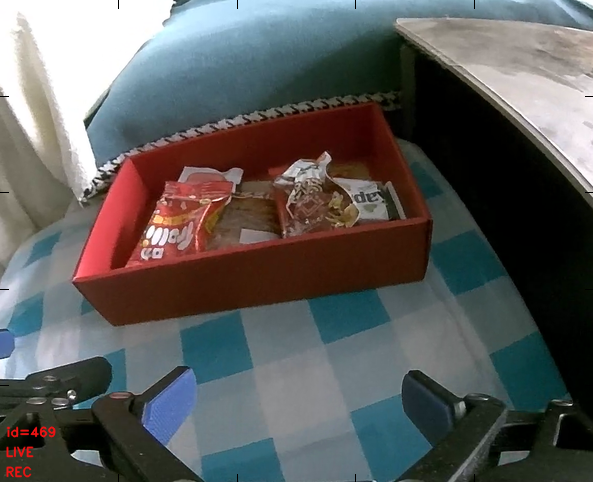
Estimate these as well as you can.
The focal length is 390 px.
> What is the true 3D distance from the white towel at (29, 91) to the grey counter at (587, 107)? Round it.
53 cm.
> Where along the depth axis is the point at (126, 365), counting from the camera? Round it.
30 cm.
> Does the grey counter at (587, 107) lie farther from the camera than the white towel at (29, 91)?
Nope.
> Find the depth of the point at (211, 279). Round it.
29 cm.
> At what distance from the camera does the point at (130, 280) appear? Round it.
28 cm.
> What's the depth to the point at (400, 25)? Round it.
35 cm.
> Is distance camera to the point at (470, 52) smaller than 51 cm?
Yep.
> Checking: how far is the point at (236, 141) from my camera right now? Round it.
41 cm.
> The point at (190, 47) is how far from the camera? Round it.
39 cm.
